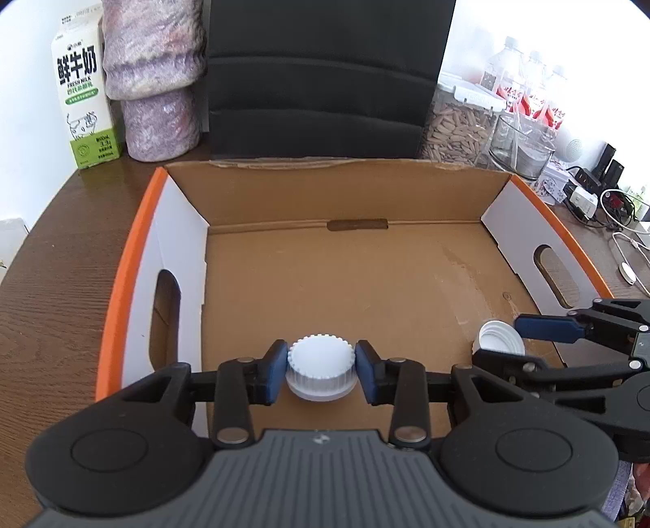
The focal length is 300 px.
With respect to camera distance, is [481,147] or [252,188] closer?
[252,188]

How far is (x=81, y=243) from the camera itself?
0.761 feet

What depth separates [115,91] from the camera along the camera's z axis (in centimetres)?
24.2

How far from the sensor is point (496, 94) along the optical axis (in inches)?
13.29

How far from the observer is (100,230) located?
0.246m

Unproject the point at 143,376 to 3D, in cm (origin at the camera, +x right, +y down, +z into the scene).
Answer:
(-8.3, 4.8, 11.7)

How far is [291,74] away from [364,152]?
134mm

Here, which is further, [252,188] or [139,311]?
[252,188]

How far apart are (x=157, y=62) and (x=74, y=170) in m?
0.233

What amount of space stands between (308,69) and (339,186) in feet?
0.510

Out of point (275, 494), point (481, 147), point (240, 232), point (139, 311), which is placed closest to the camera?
point (275, 494)

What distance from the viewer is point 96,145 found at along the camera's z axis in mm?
308

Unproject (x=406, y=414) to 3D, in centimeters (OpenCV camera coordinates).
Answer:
(2.1, 3.6, 6.9)

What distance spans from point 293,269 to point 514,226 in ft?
0.747

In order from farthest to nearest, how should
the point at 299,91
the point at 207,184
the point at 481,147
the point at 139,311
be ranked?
the point at 481,147 > the point at 299,91 > the point at 207,184 > the point at 139,311

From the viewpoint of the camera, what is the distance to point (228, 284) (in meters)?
0.220

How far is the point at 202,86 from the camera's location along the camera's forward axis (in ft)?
1.014

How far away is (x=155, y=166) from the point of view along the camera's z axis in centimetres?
33.0

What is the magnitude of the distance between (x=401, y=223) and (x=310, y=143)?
0.153 metres

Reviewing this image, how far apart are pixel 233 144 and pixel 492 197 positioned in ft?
0.999

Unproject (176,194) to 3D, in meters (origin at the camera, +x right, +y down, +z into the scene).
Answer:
(-0.110, -0.059, 0.204)

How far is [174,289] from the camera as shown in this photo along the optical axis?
6.76 inches

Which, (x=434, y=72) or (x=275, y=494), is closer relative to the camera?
(x=275, y=494)
